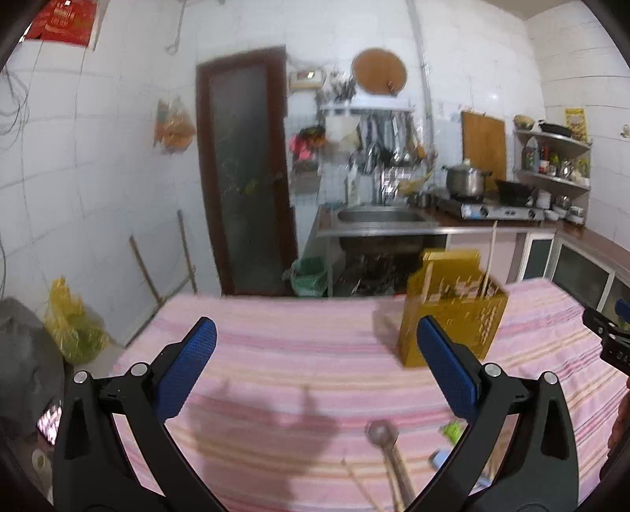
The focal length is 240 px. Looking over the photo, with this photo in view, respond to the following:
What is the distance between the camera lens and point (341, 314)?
1.552 feet

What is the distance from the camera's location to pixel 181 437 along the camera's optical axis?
21.0 centimetres

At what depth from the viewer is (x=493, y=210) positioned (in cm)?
102.2

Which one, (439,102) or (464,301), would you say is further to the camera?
(439,102)

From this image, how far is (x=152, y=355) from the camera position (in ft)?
1.122

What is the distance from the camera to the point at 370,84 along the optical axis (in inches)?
49.50

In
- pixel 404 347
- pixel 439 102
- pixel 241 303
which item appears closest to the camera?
pixel 404 347

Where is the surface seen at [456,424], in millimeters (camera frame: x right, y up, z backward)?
(177, -217, -207)

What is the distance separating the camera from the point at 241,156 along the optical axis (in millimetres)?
1508

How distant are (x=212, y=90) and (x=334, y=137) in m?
0.959

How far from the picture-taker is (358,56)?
1.178 metres

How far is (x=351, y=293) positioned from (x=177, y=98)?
1.839m

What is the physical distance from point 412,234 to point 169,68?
2.050 metres

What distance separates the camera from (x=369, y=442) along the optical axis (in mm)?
220

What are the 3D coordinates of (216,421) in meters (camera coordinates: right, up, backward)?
(-0.131, -0.226, -0.246)

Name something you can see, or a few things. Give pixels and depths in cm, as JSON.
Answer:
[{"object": "pink striped tablecloth", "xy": [295, 355], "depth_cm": 37.3}, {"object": "dark door", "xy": [244, 173], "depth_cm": 155.1}, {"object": "yellow slotted utensil holder", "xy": [453, 315], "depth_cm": 28.3}, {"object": "metal spoon", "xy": [382, 433], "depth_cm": 22.8}]

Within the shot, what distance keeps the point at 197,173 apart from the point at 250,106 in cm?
59.8

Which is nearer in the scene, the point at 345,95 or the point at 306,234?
the point at 345,95
